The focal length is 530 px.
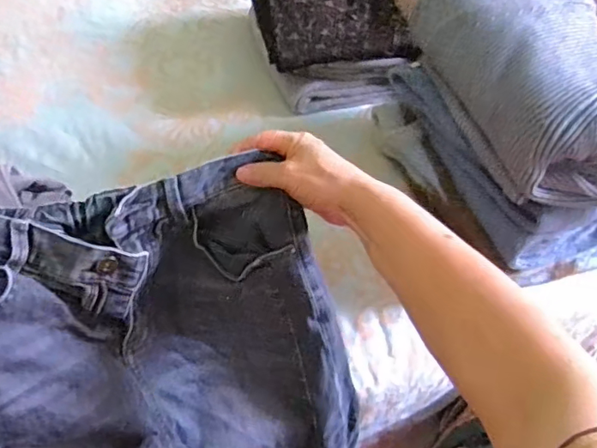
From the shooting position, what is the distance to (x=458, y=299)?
388mm

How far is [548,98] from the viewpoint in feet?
1.696

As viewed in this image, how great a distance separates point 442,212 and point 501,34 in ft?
0.775

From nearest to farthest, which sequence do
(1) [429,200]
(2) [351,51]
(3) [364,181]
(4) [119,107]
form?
(3) [364,181]
(1) [429,200]
(2) [351,51]
(4) [119,107]

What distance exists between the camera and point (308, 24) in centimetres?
82.9

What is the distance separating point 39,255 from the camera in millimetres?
453

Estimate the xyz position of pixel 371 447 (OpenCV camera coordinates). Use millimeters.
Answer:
(108, 325, 767)

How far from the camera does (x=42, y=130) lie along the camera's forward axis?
873mm

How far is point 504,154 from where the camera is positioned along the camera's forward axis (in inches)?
21.65

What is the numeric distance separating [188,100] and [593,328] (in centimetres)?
75.0

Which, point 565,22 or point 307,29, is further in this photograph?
point 307,29

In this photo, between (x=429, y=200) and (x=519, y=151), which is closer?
(x=519, y=151)

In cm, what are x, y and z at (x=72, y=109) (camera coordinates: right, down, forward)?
(-36.8, -18.9, 90.0)

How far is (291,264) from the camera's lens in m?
0.527

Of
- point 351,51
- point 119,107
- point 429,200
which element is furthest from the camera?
point 119,107

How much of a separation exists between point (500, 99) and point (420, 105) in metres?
0.161

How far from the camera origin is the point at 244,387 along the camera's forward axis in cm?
58.1

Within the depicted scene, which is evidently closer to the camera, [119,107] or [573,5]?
[573,5]

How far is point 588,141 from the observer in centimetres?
50.1

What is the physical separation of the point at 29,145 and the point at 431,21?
24.89 inches

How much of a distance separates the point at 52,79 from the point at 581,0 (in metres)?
0.848

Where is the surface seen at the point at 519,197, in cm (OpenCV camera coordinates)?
(24.9, -2.9, 57.1)

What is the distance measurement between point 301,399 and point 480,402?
0.254 metres
